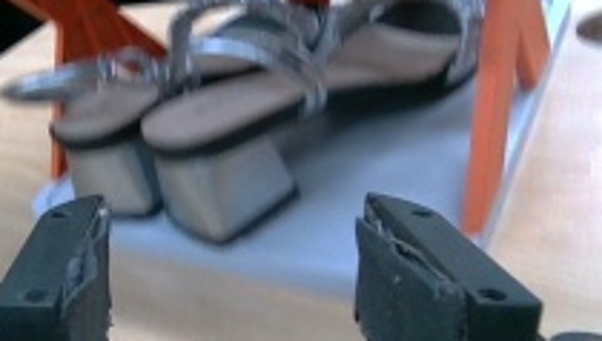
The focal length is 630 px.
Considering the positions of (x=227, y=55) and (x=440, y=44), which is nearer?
(x=227, y=55)

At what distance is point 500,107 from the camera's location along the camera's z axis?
252 millimetres

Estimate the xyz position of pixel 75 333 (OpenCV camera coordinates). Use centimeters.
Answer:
(-2.8, 2.0, 7.3)

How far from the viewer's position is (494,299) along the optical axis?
0.08 m

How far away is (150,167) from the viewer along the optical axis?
0.967 ft

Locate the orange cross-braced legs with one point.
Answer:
[494, 24]

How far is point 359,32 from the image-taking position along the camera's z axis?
1.311 ft

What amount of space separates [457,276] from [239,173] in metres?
0.19

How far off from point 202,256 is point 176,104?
71 mm

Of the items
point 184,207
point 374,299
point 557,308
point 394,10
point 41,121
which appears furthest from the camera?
point 41,121

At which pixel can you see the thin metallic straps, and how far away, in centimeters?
[242, 50], 27.7 centimeters

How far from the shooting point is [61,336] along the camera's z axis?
6.8 cm

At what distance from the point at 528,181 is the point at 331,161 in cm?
8.6

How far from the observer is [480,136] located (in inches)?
9.70

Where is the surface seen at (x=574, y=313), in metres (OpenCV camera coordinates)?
(0.090, 0.049, 0.228)

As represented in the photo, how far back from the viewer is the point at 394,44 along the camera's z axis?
0.38 metres

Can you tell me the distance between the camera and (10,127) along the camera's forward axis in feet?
1.51

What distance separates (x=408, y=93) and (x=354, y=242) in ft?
0.32

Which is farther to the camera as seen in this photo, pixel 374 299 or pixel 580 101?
pixel 580 101
